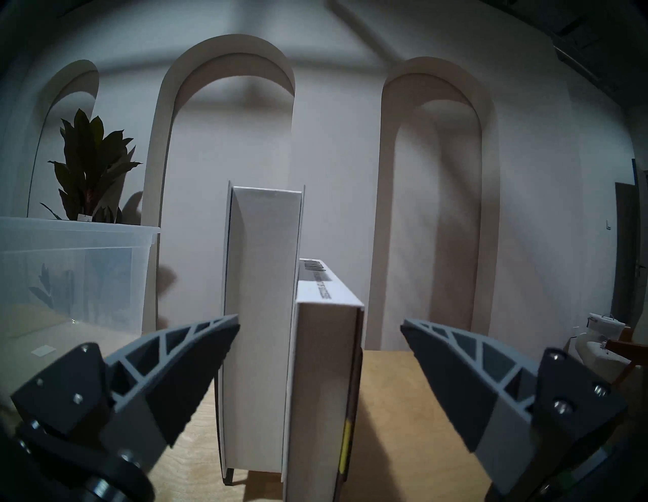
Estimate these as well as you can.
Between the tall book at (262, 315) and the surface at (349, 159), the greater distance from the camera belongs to the surface at (349, 159).
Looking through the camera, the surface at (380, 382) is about 0.39m away.
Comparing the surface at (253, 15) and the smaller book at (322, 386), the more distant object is the surface at (253, 15).
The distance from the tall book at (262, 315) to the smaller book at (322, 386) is 0.06m.
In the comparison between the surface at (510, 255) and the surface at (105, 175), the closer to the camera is the surface at (105, 175).
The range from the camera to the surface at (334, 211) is 1.33m.
